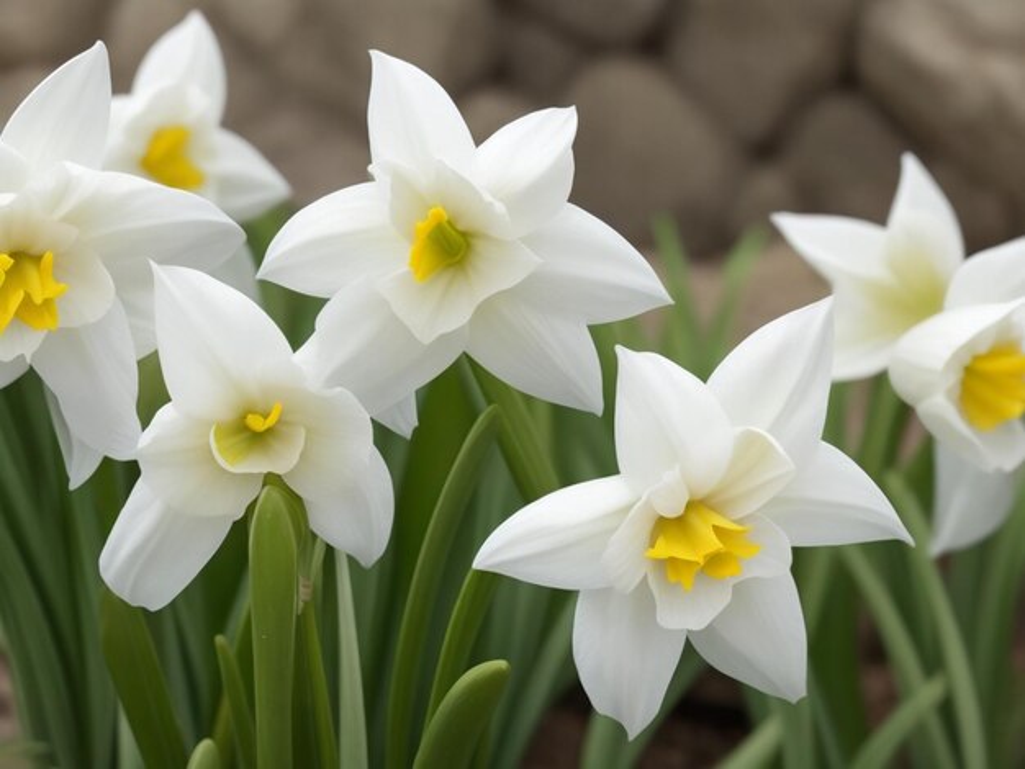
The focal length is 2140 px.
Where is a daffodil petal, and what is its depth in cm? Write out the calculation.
Pixel: (781, 378)
Opposite edges: (767, 431), (803, 308)
Apparent size = √((803 − 767)² + (431 − 308)²) = 128 px
Actual size ≈ 2.3 cm
Distance from the camera = focal length × actual size ÷ apparent size = 2140 × 2.3 ÷ 128 = 38.5 cm
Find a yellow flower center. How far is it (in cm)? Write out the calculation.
Pixel: (699, 545)
Opposite edges: (652, 545), (760, 545)
Apparent size = 760 − 652 = 108 px
Actual size ≈ 1.9 cm
Distance from the camera = focal length × actual size ÷ apparent size = 2140 × 1.9 ÷ 108 = 37.6 cm
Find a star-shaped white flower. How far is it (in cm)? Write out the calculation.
Pixel: (701, 521)
Opposite edges: (583, 684), (829, 305)
Apparent size = √((829 − 583)² + (684 − 305)²) = 452 px
Actual size ≈ 8.0 cm
Distance from the camera = focal length × actual size ÷ apparent size = 2140 × 8.0 ÷ 452 = 37.9 cm
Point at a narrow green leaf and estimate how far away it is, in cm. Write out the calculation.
Pixel: (519, 439)
Opposite edges: (475, 364), (544, 494)
Apparent size = √((544 − 475)² + (494 − 364)²) = 147 px
Actual size ≈ 3.0 cm
Distance from the camera = focal length × actual size ÷ apparent size = 2140 × 3.0 ÷ 147 = 43.7 cm
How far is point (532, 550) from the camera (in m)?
0.372
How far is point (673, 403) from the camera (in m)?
0.372
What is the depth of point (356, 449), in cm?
38.3
